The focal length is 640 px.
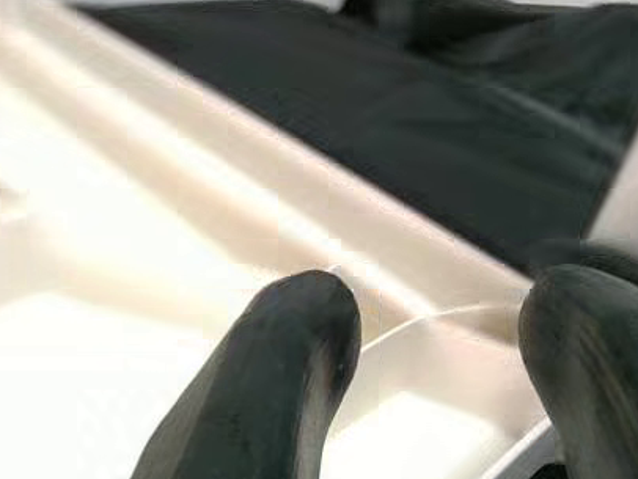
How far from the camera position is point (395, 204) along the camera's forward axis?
9.47 inches

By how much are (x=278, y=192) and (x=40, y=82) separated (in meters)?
0.14

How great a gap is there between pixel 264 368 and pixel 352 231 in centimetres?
17.1

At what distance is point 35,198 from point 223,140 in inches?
3.07

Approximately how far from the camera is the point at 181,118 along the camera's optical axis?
29.9cm

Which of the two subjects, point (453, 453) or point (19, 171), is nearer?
point (453, 453)

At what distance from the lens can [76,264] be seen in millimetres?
218

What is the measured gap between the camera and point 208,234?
249mm

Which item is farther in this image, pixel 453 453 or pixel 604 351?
pixel 453 453

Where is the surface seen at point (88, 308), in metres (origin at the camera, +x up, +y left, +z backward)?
(-0.023, 0.074, -0.215)

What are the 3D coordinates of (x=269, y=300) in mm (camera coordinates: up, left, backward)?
(-8, 6, -85)

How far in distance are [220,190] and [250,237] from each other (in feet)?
0.09

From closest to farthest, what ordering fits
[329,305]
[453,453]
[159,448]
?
[159,448] < [329,305] < [453,453]

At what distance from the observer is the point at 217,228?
24.7cm

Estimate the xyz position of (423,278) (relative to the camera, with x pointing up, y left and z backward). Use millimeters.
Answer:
(-14, -37, -221)

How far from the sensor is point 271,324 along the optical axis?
0.08m

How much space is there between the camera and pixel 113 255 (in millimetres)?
225

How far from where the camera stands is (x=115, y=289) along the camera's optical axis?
218mm

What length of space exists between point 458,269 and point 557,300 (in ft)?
0.45

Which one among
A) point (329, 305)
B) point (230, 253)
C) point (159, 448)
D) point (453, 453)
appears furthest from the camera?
point (230, 253)

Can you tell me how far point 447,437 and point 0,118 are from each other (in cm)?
24.8

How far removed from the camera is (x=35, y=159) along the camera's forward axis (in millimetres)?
280

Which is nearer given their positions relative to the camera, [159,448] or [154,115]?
[159,448]
